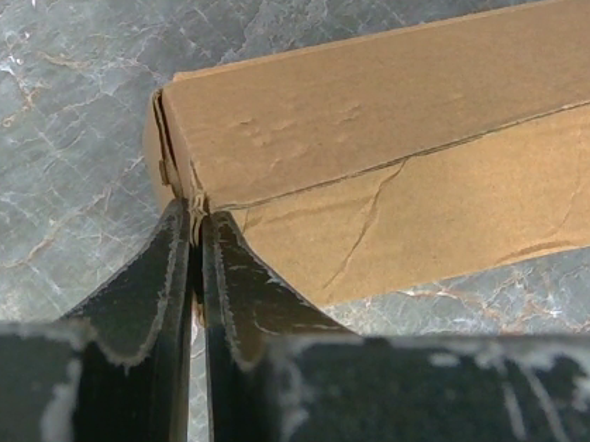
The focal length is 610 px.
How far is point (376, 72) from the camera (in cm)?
15.3
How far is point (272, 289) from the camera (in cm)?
9.1
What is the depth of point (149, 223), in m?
0.329
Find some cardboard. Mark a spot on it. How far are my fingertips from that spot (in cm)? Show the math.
Where the fingertips would meet: pixel (197, 214), depth ~ 14.9 cm
Cardboard: pixel (434, 151), depth ~ 14.1 cm
Ahead = object depth - fingertip depth = 14.1 - 14.9 = -0.8 cm
Right of the fingertips ~ 5.5 cm
Down from the fingertips ~ -1.6 cm
Distance = sqrt(ahead**2 + right**2 + down**2) = sqrt((-0.8)**2 + 5.5**2 + (-1.6)**2) = 5.8 cm
